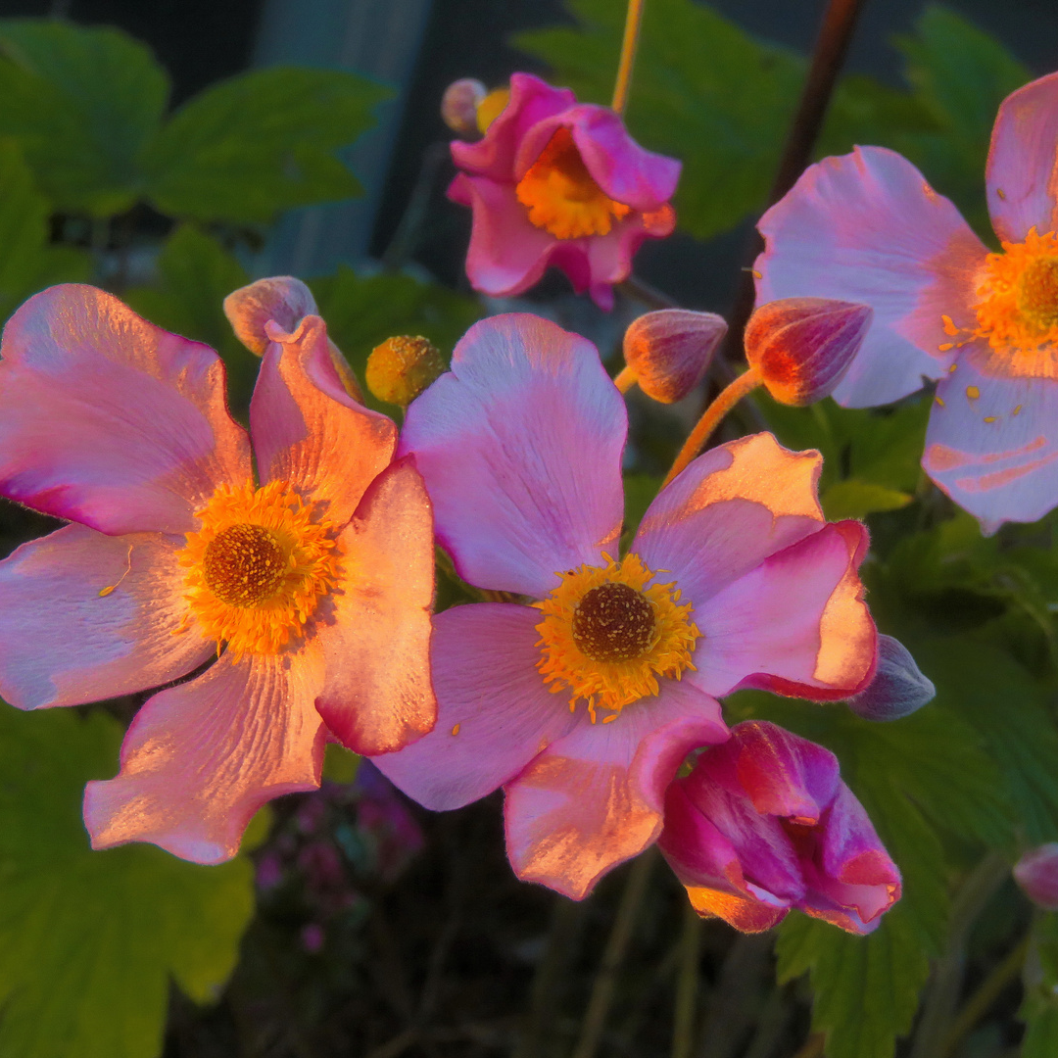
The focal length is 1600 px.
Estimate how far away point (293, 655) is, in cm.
17.5
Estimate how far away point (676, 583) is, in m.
0.176
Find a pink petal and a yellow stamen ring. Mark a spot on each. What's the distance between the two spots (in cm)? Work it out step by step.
Pink petal: pixel (97, 418), depth ≈ 16.8 cm
Yellow stamen ring: pixel (257, 566), depth ≈ 17.0 cm
Offset across the image ≈ 2.3 cm
Depth offset = 17.0 - 16.8 = 0.2 cm
Straight-line distance = √(offset across the image² + depth offset²) = √(2.3² + 0.2²) = 2.3 cm
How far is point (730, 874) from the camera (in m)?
0.146
